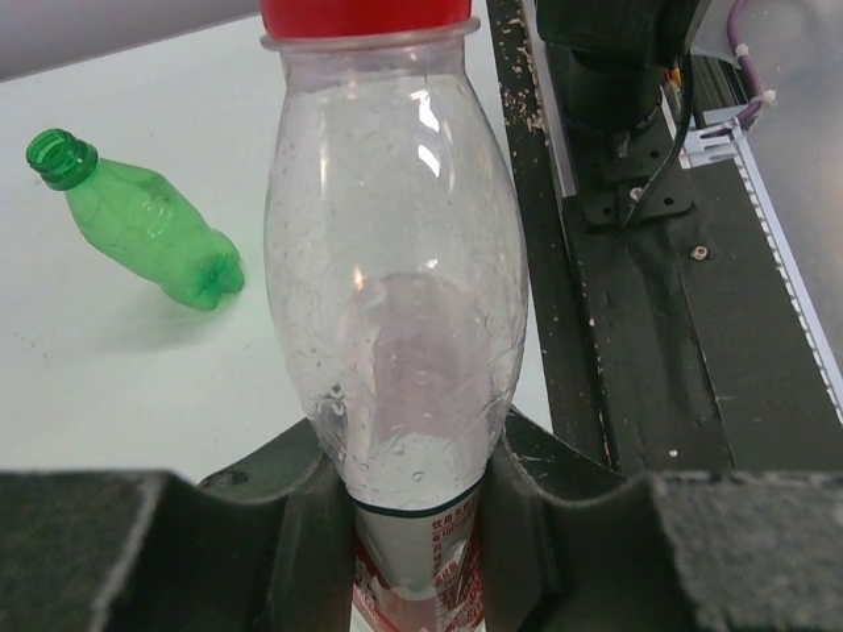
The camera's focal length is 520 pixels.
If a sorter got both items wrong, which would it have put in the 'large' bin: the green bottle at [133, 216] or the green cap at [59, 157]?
The green cap

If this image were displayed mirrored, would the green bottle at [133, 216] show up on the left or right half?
Right

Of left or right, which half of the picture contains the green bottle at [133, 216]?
Left

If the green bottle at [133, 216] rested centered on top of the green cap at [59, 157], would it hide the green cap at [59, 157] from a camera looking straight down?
Yes

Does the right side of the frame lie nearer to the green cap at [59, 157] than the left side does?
No

